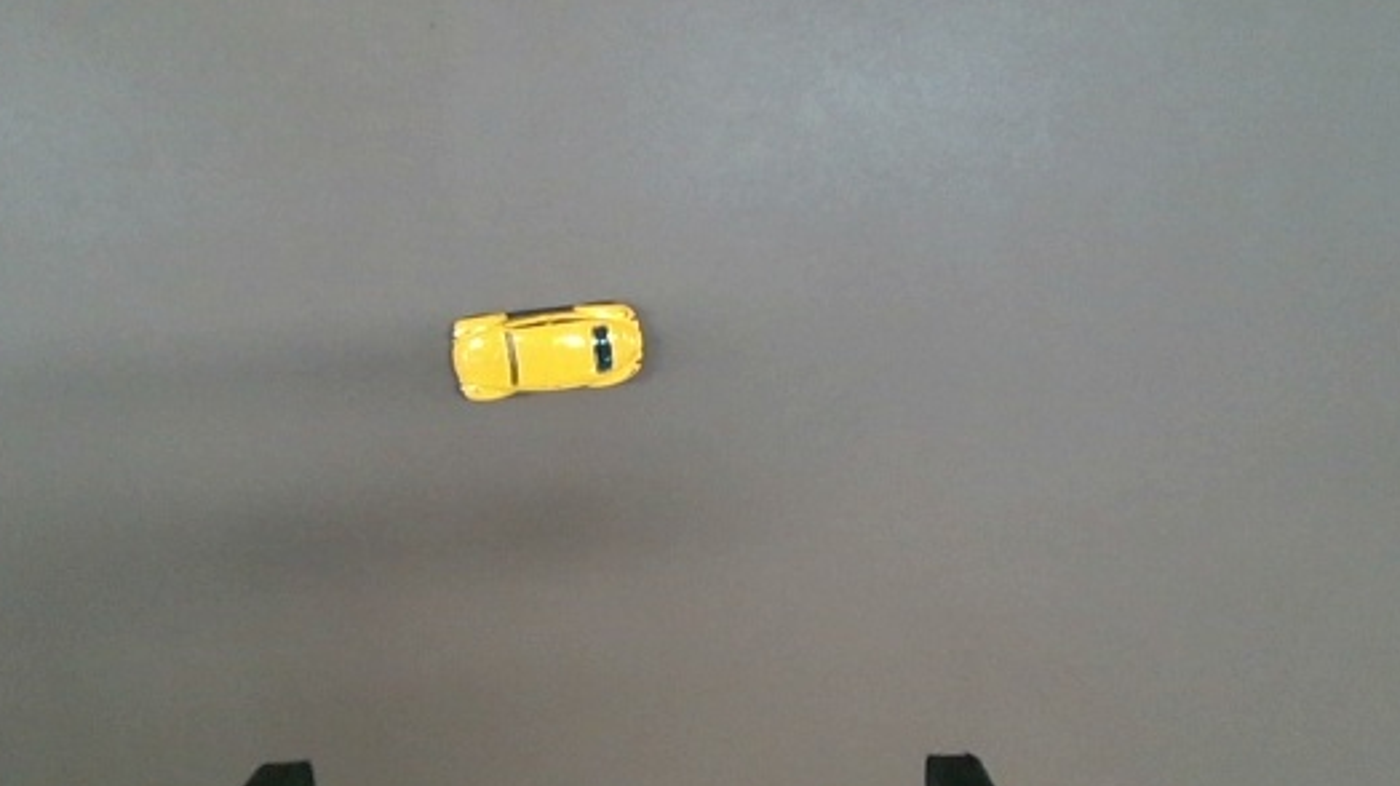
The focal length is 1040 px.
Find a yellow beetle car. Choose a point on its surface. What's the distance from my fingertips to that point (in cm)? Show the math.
Where the fingertips would meet: pixel (625, 773), depth ≈ 16.4 cm
Yellow beetle car: pixel (575, 346), depth ≈ 55.3 cm
Ahead = object depth - fingertip depth = 55.3 - 16.4 = 38.9 cm
Right of the fingertips ≈ -5.2 cm
Down from the fingertips ≈ -8.7 cm
Straight-line distance = √(ahead² + right² + down²) = √(38.9² + (-5.2)² + (-8.7)²) = 40.2 cm
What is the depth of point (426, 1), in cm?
55.4
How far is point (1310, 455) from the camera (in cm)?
59.9
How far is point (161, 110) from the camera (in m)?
0.567
